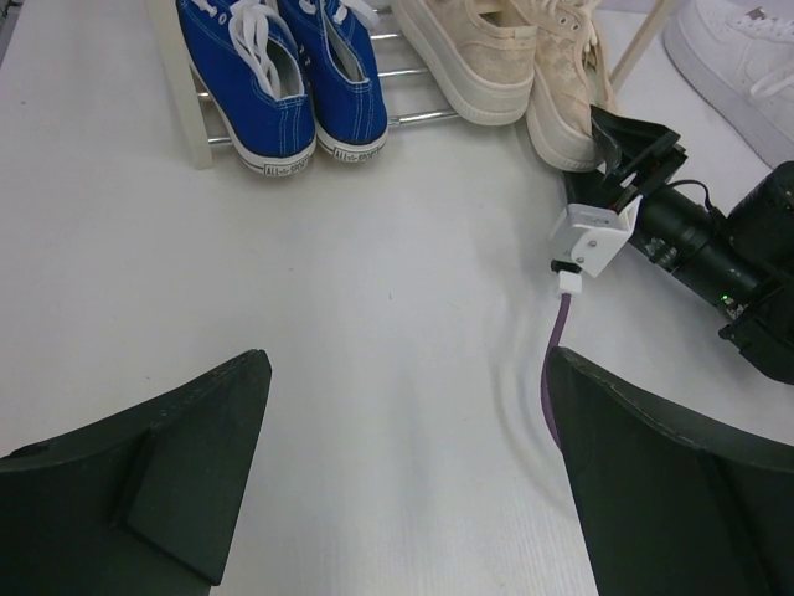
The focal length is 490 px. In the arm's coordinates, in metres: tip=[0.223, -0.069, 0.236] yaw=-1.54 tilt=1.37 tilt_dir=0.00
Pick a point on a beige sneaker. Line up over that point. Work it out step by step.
Beige sneaker: at (475, 44)
Spot straight below the gripper: (359, 475)
Gap right in the picture ≈ 0.077 m
Gap up in the picture ≈ 0.351 m
Picture right, in the arm's axes = (cos(yaw), sin(yaw)) = (cos(-1.54), sin(-1.54)) = (0.031, -1.000)
Picture up, in the arm's axes = (-sin(yaw), cos(yaw)) = (1.000, 0.031)
Move = gap right × picture right + gap up × picture up = 0.077 × (0.031, -1.000) + 0.351 × (1.000, 0.031) = (0.353, -0.066) m
Goal = tip + move = (0.223, -0.069) + (0.353, -0.066) = (0.576, -0.135) m
Length of the move = √(0.353² + (-0.066)²) = 0.359 m
Lined up to begin with (within 0.02 m)? 0.359 ≥ 0.02, so no
